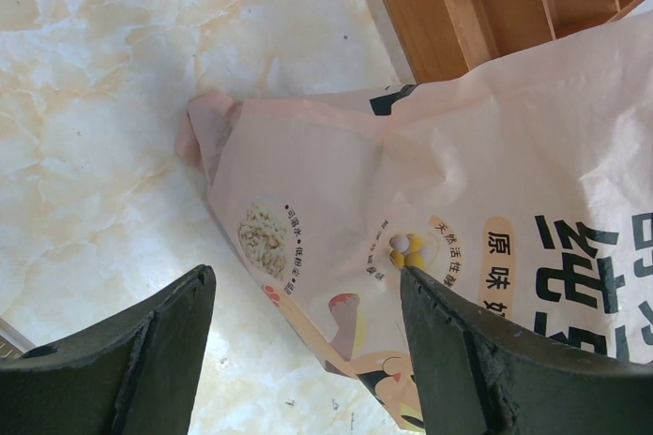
Query: how far r the fingers from the bag near x=503, y=178
A. 0.046 m B. 0.078 m
Result: B. 0.078 m
